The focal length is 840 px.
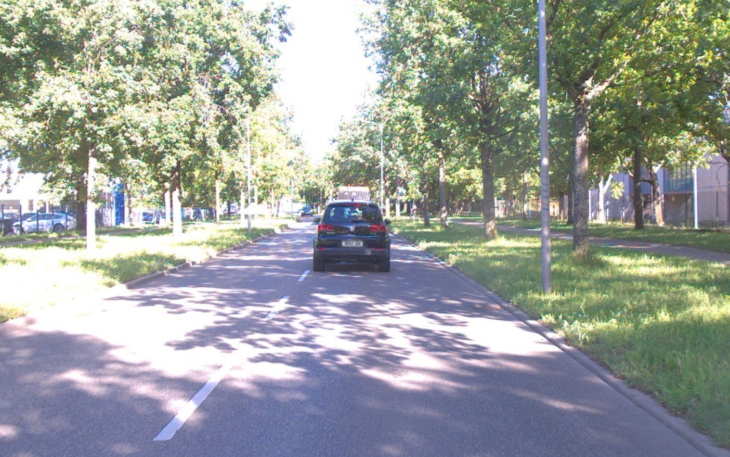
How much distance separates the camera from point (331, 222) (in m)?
18.9

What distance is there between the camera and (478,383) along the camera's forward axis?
7.40m

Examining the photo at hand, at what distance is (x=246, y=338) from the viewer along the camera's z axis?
394 inches

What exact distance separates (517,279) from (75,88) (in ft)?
47.2

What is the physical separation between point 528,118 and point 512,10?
9.51 meters

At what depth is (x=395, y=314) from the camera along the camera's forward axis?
483 inches

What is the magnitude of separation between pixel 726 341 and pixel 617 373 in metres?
1.36

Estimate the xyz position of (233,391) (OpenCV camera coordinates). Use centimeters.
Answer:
(-111, 131, 718)

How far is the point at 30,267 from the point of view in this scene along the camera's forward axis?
69.4 feet

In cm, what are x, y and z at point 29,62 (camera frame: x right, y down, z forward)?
(-621, -293, 1568)

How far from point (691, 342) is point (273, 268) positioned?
14.0m

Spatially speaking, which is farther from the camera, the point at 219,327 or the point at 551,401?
the point at 219,327

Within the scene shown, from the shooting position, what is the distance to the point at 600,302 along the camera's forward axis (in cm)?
1198

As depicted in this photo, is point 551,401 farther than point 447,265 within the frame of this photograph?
No

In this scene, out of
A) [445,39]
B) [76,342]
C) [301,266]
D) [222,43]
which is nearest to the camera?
[76,342]

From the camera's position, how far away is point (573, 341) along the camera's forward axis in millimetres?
9422

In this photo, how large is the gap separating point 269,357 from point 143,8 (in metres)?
18.2

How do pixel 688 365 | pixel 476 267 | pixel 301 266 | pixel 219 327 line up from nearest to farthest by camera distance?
pixel 688 365
pixel 219 327
pixel 476 267
pixel 301 266

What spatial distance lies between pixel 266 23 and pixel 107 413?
30.9 metres

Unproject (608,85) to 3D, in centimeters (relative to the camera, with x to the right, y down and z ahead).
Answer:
(547, -306, 1864)

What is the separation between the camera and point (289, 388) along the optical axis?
7220mm

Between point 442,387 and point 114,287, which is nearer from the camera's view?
point 442,387

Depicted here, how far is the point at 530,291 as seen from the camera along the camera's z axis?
532 inches
